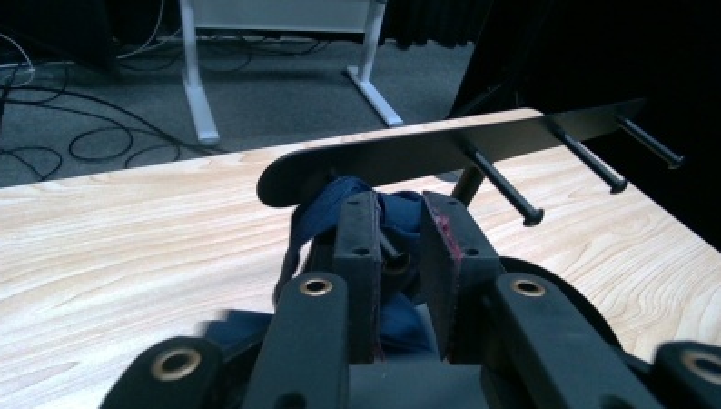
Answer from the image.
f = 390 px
distance from camera to the blue strap at (325, 208)	106mm.
point (53, 279) z distance from camera	277mm.
greater camera distance (point (115, 135), point (534, 186))	Point (115, 135).
range to point (616, 333)	345mm.
3D dist the blue strap at (325, 208) to point (616, 333)	353mm.
point (382, 153) depth from viewpoint	137mm.
estimated depth of point (86, 368)	243mm.
point (238, 60) camera depth	1673mm.
